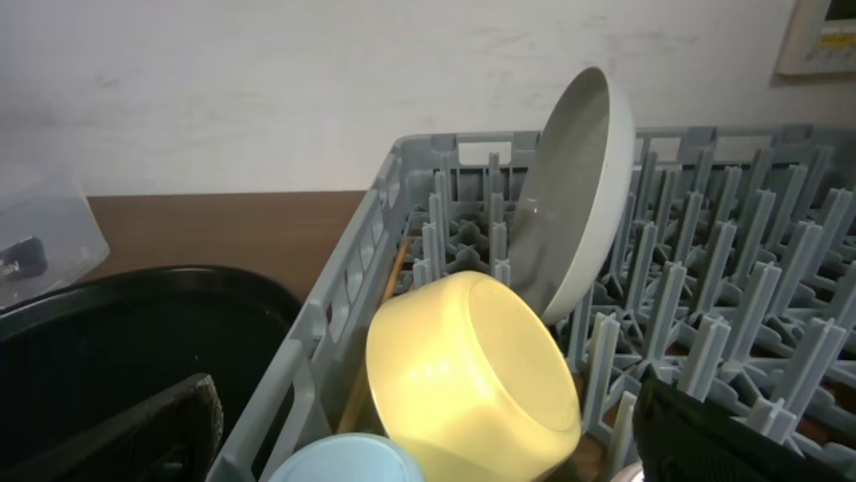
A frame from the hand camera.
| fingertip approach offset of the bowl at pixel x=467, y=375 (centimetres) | 5.3 |
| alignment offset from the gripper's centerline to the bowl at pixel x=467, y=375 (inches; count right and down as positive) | (+0.6, +1.6) |
